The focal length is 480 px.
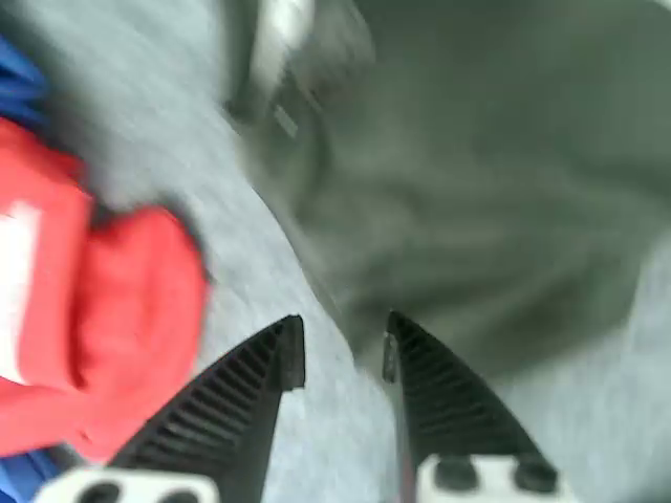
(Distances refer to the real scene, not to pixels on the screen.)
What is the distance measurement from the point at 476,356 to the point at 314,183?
12.2cm

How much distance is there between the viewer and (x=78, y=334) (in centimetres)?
19.5

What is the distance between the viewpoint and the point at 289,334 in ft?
0.399

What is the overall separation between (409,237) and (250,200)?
0.212 ft

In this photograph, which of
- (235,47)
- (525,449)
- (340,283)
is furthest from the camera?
(340,283)

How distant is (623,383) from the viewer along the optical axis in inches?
9.82

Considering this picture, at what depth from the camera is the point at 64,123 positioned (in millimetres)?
157

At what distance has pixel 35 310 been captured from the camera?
18.5 centimetres

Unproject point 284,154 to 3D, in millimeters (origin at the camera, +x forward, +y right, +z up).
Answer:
(167, -15, 33)

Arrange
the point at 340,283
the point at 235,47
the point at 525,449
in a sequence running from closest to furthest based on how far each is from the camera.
the point at 525,449 < the point at 235,47 < the point at 340,283

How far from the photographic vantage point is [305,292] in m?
0.205

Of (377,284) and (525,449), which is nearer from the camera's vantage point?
(525,449)

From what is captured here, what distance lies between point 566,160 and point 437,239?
5.4cm

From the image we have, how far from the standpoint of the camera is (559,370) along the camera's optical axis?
24.0 cm

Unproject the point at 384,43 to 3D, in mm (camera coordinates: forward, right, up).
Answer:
(147, 18, 63)

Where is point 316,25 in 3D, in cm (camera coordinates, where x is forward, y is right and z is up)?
(14.3, -0.3, 6.7)

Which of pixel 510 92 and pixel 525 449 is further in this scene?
pixel 510 92

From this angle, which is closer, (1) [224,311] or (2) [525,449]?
(2) [525,449]

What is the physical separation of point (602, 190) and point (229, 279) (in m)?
0.149

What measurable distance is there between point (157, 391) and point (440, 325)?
133 millimetres

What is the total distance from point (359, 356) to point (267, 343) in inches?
4.71

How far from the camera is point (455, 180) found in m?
0.177

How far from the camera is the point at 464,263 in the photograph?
7.78 inches
